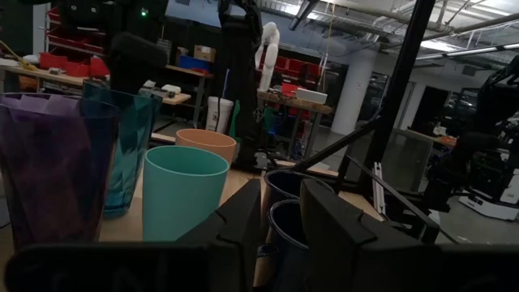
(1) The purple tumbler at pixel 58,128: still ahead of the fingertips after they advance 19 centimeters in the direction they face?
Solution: no
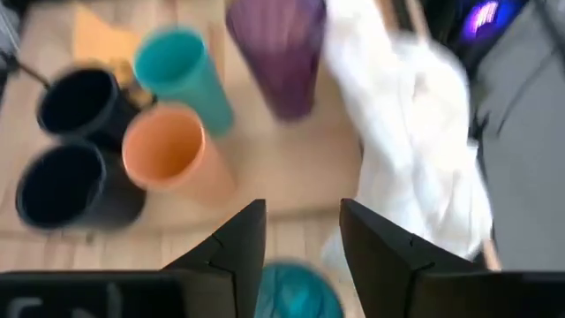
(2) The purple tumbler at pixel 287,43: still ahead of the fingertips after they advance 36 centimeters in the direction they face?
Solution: no
